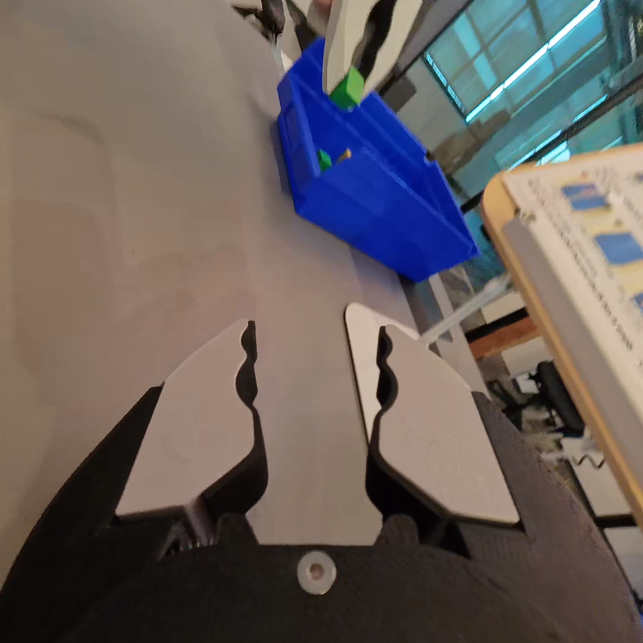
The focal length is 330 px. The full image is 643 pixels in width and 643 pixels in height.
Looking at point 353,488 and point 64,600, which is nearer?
point 64,600

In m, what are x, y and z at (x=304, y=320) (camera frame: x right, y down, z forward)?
(-0.015, 0.001, 0.302)

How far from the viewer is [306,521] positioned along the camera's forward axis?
8.01 inches

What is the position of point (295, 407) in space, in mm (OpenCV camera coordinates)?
(-20, 67, 243)

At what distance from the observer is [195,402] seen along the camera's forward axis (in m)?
0.084

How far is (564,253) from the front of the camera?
26.6 cm

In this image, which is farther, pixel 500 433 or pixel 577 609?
pixel 500 433

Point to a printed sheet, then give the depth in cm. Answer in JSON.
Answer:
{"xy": [607, 292], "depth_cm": 24.8}

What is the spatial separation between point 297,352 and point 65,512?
21.9 cm

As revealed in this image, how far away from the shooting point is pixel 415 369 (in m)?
0.099

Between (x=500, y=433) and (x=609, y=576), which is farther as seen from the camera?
(x=500, y=433)

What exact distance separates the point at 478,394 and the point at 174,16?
0.529 metres

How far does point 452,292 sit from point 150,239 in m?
3.756

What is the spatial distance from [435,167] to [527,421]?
3.692 metres

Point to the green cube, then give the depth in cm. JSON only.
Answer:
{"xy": [347, 89], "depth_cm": 27.9}

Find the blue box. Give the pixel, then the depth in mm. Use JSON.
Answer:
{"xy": [380, 204], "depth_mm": 379}

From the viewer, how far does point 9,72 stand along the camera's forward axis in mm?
215

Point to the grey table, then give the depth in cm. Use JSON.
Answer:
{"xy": [95, 208], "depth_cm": 21.0}

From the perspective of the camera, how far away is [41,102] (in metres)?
0.220

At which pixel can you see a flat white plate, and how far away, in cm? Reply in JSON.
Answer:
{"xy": [359, 346], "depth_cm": 33.9}

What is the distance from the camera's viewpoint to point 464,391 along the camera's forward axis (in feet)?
0.300

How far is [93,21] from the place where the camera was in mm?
295
